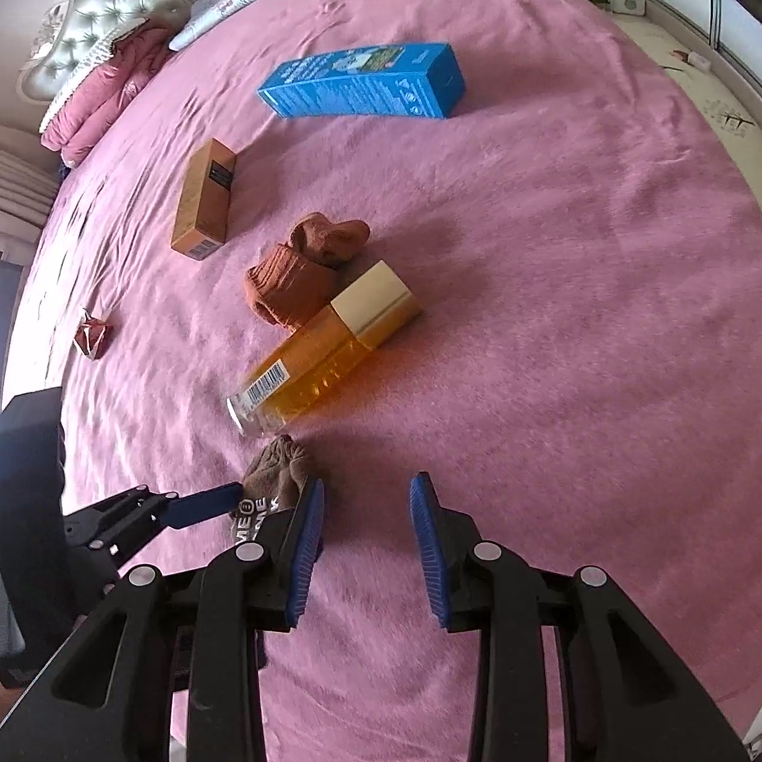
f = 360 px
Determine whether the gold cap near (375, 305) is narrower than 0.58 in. no
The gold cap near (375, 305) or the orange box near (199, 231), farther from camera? The orange box is farther.
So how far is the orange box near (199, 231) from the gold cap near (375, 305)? Straight line: 7.0 in.
